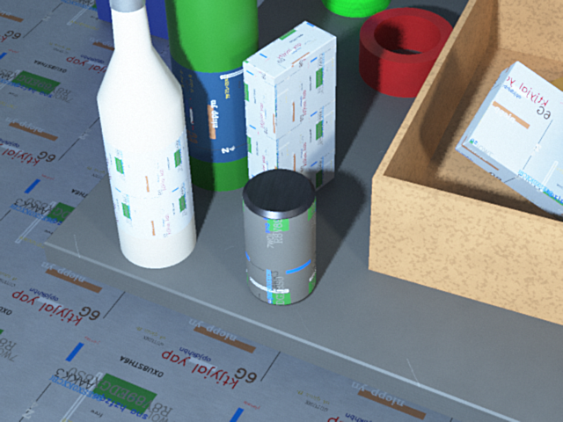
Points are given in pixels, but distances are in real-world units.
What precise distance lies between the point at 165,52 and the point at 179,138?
1.470m

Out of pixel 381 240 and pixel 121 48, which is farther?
pixel 381 240

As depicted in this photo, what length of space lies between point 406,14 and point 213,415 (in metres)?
0.750

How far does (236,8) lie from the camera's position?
1.122 metres

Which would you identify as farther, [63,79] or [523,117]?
[63,79]

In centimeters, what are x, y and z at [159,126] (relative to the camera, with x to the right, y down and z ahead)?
(-10.8, -7.5, 107.4)

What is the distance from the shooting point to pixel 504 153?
3.667ft

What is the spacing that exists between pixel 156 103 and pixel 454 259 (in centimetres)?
31.1

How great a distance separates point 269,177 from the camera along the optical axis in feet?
3.620

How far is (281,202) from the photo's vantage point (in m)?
1.079

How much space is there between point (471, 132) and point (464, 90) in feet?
0.869

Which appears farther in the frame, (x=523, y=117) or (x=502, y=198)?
(x=502, y=198)

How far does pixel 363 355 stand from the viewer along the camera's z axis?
43.62 inches

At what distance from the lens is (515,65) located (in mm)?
1132

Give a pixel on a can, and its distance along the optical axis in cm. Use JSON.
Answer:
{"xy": [280, 236], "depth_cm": 108.5}

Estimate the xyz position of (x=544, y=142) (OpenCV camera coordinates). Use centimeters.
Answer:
(24.3, -6.3, 112.7)

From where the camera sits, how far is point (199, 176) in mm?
1264

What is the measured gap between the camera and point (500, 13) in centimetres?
140.5
